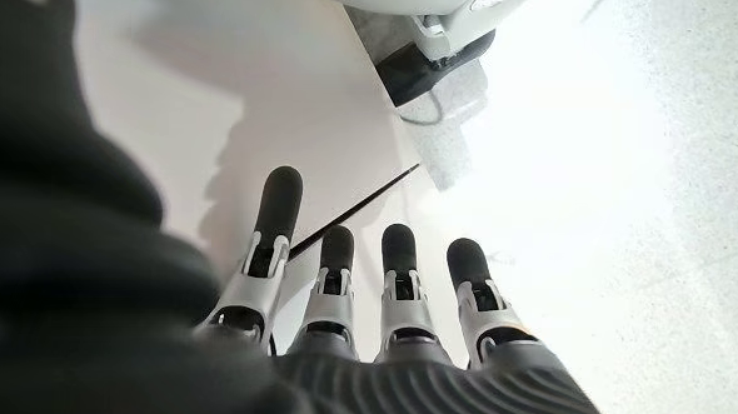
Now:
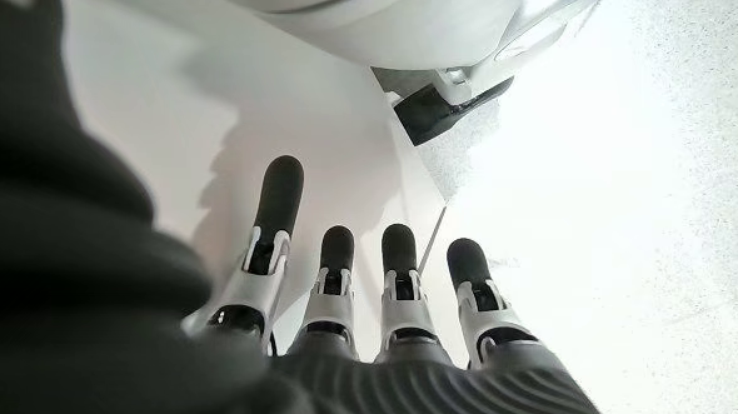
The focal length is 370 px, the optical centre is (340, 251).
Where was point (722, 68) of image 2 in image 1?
[699, 30]
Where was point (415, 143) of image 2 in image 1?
[398, 104]
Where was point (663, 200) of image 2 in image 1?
[637, 165]
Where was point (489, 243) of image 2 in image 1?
[467, 208]
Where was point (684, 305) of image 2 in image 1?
[655, 270]
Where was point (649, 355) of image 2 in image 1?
[619, 320]
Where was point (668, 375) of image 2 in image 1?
[637, 340]
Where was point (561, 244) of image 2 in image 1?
[536, 209]
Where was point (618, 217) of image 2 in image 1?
[593, 181]
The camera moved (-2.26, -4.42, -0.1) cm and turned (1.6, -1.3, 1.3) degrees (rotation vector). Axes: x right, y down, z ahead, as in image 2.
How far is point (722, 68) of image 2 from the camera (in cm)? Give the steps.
Same point in image 1: (699, 30)
Lens distortion: too large to triangulate
Depth ≈ 42.8 cm
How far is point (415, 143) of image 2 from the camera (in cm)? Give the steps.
Same point in image 1: (398, 104)
Lens distortion: small
Corrected for the turn = (398, 104) rotated by (-1.6, 1.3, -1.3) degrees = (403, 114)
Shift in y = 114 − 143 = -29 px
Pixels from centre = 114 − 251 = -137 px
Depth = (focal length × move down − pixels from centre × move ahead) ÷ shift = (370 × (-4.42) − (-137) × (-0.1)) ÷ (-29) = (-1635.4 − 13.7) ÷ (-29) = -1649.1 ÷ (-29) = 56.9 cm
